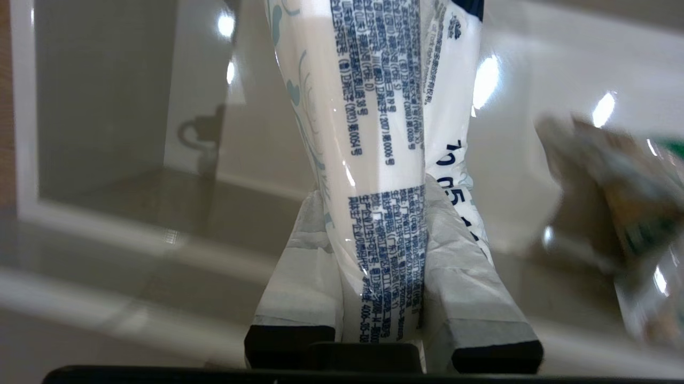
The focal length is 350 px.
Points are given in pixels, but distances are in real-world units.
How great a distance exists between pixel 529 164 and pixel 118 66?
0.386 metres

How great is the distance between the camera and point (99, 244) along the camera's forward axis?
0.740 ft

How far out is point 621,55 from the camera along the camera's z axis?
31.9 cm

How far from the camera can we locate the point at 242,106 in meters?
0.360

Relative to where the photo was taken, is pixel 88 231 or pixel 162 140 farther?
pixel 162 140

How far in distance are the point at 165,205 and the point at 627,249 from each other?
14.87 inches

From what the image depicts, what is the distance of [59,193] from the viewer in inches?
9.75

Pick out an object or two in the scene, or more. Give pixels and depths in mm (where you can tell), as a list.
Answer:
- drawer floor [134,213]: 255 mm
- packet [374,106]

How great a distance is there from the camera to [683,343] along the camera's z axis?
0.246 m

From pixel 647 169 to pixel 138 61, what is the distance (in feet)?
1.419

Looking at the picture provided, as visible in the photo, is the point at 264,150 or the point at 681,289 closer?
the point at 681,289

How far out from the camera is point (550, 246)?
367 mm

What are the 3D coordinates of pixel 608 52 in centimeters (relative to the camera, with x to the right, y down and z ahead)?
(25.0, -13.8, 31.9)

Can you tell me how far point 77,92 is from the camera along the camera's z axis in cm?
24.3

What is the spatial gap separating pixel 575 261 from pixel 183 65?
1.515ft

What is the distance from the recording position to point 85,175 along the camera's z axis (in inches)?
10.58

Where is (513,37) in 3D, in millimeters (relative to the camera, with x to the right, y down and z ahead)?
(162, -152, 322)
